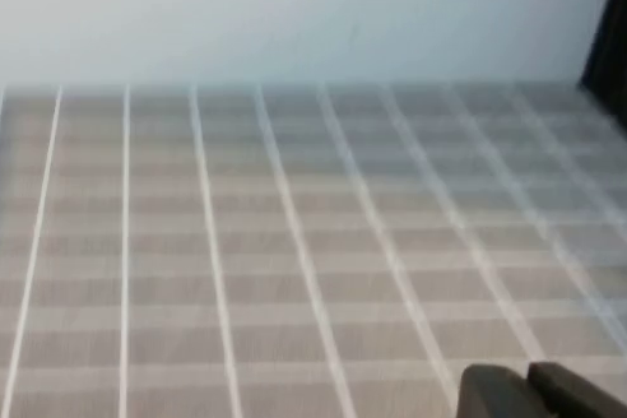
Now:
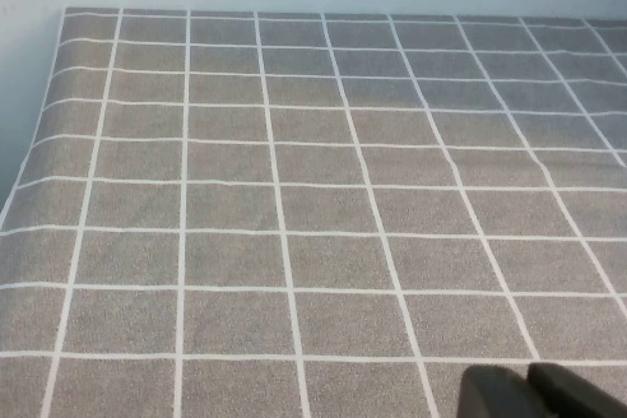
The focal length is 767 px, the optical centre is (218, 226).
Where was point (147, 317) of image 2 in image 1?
[89, 406]
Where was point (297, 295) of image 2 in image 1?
[239, 374]
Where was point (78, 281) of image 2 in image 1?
[19, 371]
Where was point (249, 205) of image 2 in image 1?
[190, 286]
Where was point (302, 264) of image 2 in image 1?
[243, 344]
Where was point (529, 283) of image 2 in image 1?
[461, 352]
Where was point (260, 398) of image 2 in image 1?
out of view
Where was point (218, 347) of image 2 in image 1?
out of view
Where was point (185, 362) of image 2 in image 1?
out of view
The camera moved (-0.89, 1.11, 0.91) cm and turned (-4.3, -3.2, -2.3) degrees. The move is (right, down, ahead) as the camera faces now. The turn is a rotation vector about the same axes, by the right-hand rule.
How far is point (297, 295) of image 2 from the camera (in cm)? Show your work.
Same point in image 1: (239, 374)
Lens distortion: small
With the camera's turn undone = (239, 374) rotated by (4.3, 3.2, 2.3) degrees = (277, 317)
Shift in y = 317 - 295 = 22 px
Pixels from centre = 317 - 226 = 91 px
Depth = (focal length * move down - pixels from centre * move ahead) / shift = (767 * 1.11 - 91 * 0.91) / 22 = (851.37 - 82.81) / 22 = 768.56 / 22 = 34.9 cm
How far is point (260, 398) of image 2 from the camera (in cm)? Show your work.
Same point in image 1: out of view, so can't triangulate
Depth by eye ~ 30.8 cm
